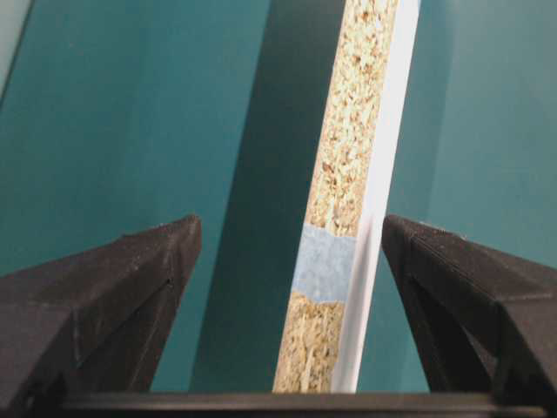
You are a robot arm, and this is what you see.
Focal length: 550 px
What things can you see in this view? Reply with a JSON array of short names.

["speckled tan strip with a white edge", "pale grey patch on the strip", "dark teal surface", "two dark gripper fingers"]

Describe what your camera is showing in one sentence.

A long strip with a speckled tan, particleboard-like face, a pale grey patch and a white edge stands out against a dark teal surface, with my two dark gripper fingers on either side of its lower part.

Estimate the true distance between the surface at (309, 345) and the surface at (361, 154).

1.9 inches

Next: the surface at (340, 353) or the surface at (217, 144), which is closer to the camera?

The surface at (340, 353)

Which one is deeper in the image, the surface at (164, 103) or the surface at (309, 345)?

The surface at (164, 103)

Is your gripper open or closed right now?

It is open.

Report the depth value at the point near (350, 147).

5.6 inches

